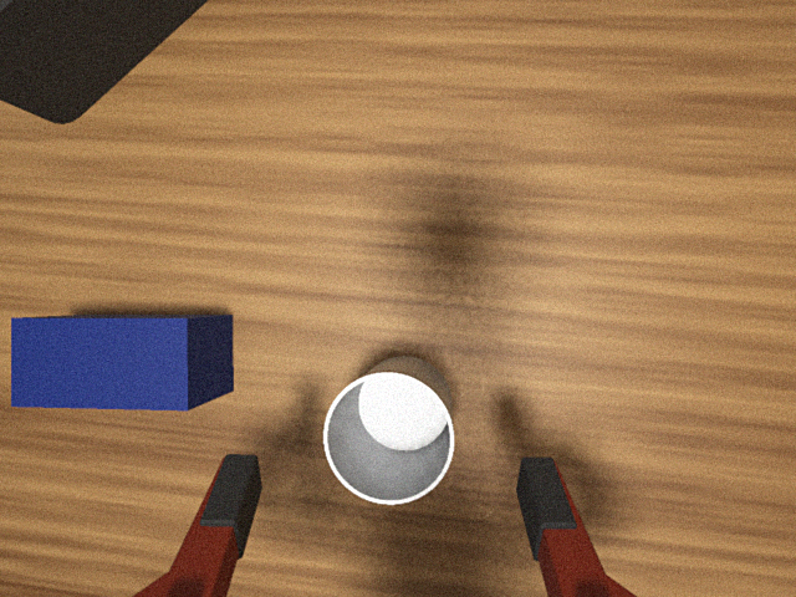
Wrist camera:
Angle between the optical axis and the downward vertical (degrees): 6 deg
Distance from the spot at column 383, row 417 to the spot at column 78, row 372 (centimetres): 11.4 cm
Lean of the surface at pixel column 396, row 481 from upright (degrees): 1 deg
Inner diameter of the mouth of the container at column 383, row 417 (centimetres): 3.8 cm
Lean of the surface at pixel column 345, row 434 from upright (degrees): 1 deg
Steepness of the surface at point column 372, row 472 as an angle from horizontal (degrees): 89 deg
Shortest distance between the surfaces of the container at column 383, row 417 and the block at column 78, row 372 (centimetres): 5.3 cm
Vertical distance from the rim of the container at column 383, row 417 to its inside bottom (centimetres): 5.0 cm
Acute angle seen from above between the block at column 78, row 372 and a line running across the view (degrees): 0 deg
